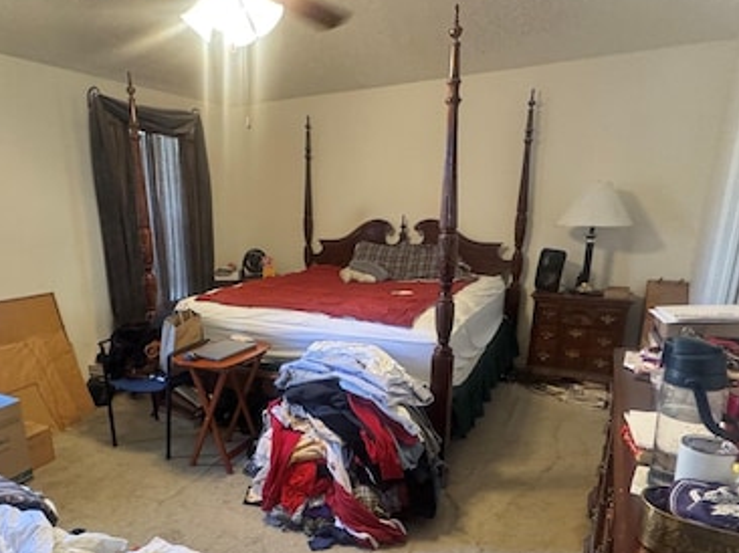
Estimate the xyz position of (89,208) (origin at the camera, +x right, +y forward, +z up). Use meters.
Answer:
(-1.98, 3.77, 0.47)

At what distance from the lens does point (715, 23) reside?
3726 millimetres

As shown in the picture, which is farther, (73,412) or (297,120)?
(297,120)

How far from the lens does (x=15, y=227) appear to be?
322 cm

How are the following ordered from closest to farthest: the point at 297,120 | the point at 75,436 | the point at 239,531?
1. the point at 239,531
2. the point at 75,436
3. the point at 297,120

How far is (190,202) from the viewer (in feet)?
15.1

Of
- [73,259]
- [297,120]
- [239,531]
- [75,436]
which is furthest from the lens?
[297,120]

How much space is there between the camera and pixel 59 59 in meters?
3.44

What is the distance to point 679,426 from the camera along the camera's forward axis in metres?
1.20

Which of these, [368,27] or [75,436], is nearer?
[75,436]

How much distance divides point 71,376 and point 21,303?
0.55 meters

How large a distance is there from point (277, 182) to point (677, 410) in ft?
14.3

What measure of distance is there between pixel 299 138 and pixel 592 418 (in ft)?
10.8

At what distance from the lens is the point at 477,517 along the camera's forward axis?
2.39 metres

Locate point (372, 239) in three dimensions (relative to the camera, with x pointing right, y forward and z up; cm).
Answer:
(-1, 483, 28)

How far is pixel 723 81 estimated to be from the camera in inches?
158

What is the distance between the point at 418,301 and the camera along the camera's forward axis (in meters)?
3.35

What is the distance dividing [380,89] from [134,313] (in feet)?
8.67

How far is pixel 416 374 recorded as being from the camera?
2711 mm

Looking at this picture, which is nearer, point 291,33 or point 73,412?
point 73,412

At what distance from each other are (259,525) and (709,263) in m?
2.93

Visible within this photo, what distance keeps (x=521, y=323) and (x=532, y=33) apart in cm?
198

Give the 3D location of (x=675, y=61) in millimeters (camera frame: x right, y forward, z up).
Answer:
(1892, 4087, 1313)
